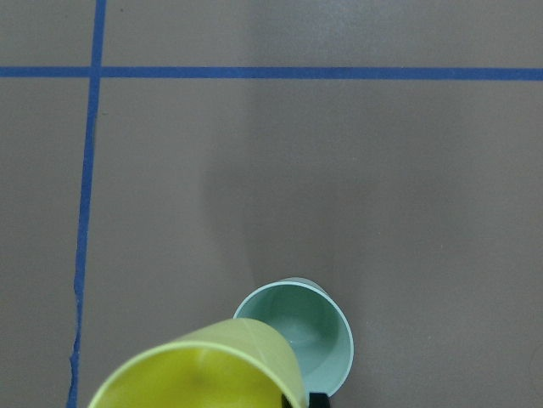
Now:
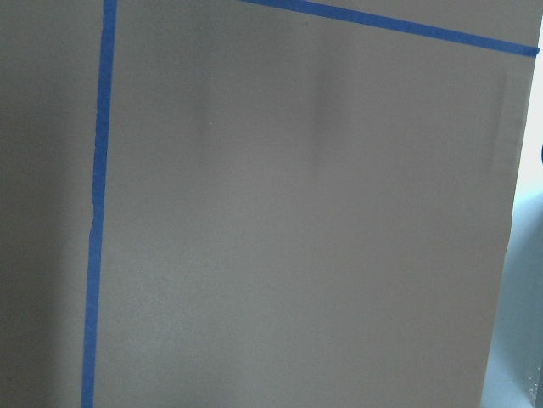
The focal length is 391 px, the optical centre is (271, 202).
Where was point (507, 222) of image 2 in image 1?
out of view
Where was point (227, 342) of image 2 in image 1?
out of view
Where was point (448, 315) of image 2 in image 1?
out of view
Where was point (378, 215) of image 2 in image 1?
out of view
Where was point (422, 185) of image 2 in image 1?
out of view
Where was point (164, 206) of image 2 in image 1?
out of view
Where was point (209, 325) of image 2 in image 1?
out of view
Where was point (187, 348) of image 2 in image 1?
out of view
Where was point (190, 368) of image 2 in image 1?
out of view
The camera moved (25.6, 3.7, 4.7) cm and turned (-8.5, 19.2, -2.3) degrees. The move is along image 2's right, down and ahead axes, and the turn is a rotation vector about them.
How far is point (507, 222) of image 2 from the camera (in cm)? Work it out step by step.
Same point in image 1: out of view, so can't triangulate
Estimated depth ≈ 41.1 cm
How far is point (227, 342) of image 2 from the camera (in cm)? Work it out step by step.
Same point in image 1: out of view, so can't triangulate
Estimated depth ≈ 35.8 cm
